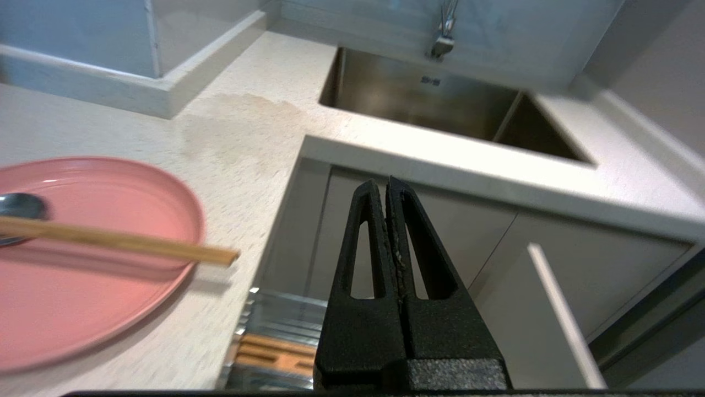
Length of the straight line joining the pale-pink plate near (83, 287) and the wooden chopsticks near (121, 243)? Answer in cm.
4.3 cm
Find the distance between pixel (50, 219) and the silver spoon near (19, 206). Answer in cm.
2.4 cm
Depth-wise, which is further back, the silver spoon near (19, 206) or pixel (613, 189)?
Pixel (613, 189)
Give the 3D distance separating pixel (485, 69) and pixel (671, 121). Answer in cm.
46.2 cm
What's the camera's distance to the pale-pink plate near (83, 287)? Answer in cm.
27.0 cm
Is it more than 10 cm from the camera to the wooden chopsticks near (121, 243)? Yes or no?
Yes
